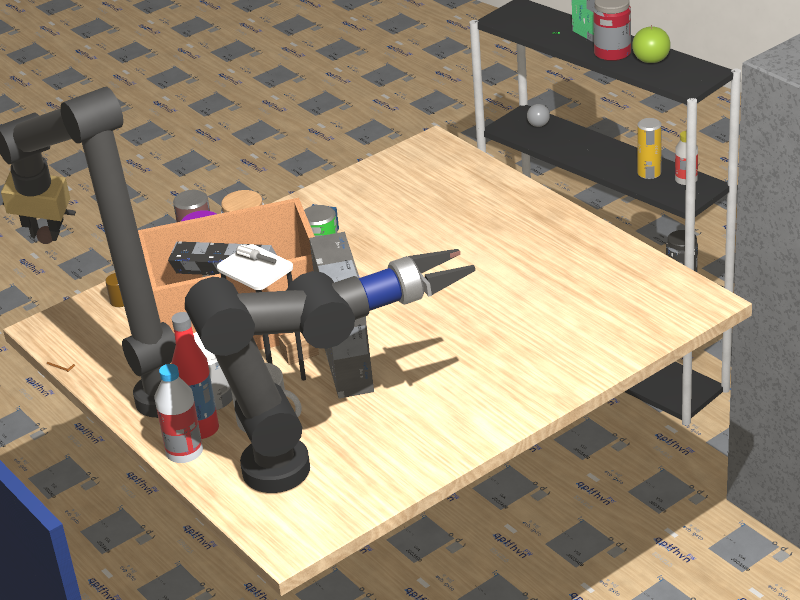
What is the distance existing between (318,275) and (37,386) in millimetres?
2006

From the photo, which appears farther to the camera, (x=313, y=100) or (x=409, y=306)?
(x=313, y=100)

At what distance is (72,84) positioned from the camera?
5919 mm

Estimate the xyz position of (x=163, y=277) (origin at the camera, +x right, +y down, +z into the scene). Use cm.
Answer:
(-43.1, -4.1, 329.6)

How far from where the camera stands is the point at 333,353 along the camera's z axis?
9.902ft

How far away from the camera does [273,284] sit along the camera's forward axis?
3135 millimetres

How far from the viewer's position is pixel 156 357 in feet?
9.871

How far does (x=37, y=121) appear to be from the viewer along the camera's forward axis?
2.968 m

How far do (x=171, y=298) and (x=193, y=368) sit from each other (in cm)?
20.6

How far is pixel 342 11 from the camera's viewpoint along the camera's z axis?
243.88 inches

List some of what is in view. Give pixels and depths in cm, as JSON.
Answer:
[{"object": "screwdriver", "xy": [252, 254], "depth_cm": 299.0}]

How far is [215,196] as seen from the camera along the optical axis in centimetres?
528.6

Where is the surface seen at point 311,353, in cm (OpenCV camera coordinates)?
(-15.5, 9.4, 317.0)

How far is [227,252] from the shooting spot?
10.415ft

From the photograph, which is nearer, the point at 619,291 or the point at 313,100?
the point at 619,291

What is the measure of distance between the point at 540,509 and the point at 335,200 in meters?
0.951

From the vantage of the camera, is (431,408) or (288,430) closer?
(288,430)

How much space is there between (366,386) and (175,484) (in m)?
0.371
